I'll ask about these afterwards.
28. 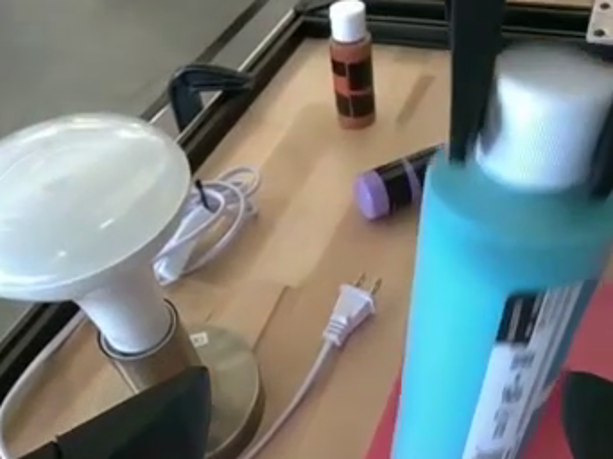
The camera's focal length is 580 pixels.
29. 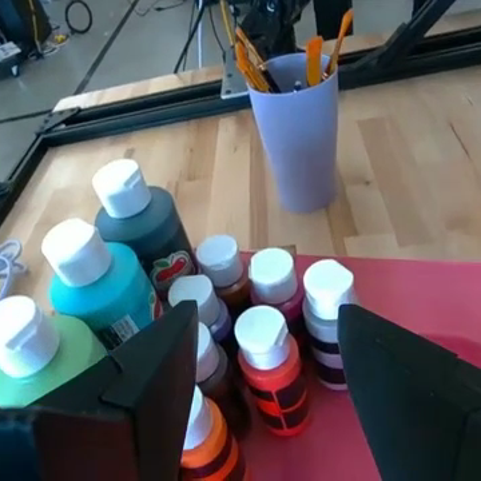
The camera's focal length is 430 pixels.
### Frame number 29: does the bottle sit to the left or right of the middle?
Left

